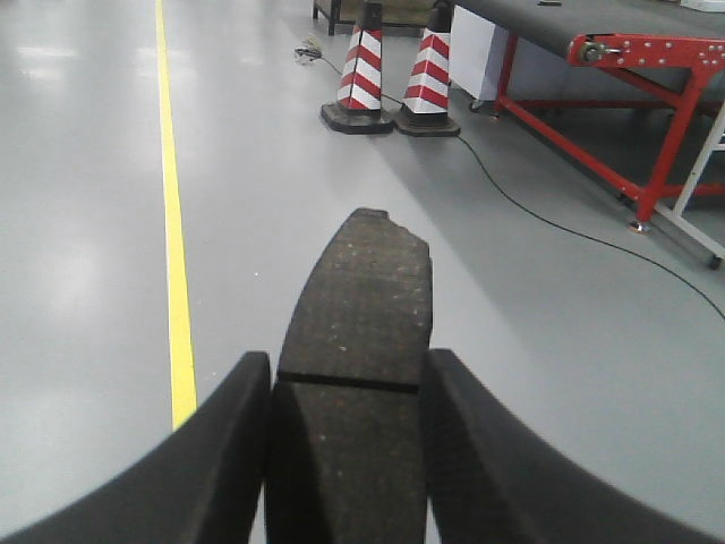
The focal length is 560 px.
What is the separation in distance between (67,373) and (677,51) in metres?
2.155

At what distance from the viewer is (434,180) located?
2.620 meters

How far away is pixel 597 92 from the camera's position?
3.596m

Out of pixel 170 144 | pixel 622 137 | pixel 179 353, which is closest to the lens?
pixel 179 353

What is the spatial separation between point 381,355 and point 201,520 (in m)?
0.064

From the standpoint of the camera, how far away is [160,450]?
3.30 inches

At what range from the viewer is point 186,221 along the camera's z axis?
6.837 feet

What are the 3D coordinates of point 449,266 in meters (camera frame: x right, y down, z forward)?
(0.367, 0.067, 2.030)

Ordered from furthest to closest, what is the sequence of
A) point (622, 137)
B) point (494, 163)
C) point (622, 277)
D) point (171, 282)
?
point (622, 137), point (494, 163), point (622, 277), point (171, 282)

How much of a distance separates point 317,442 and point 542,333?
5.807ft

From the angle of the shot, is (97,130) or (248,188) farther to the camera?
(97,130)

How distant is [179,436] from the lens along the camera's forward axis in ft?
0.290

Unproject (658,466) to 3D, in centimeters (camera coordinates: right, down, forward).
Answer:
(75.8, 53.2, 137.4)

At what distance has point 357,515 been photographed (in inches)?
4.32

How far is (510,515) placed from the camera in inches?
2.71

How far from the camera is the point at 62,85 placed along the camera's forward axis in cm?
314.2

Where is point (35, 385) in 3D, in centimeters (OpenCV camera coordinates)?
(-76.0, 33.5, 137.3)

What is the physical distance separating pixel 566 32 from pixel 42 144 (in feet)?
7.166

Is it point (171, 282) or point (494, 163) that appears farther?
point (494, 163)

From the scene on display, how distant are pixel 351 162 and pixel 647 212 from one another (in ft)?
4.297

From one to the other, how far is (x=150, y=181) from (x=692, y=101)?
83.01 inches

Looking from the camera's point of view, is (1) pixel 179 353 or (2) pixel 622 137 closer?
(1) pixel 179 353

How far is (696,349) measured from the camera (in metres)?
1.774
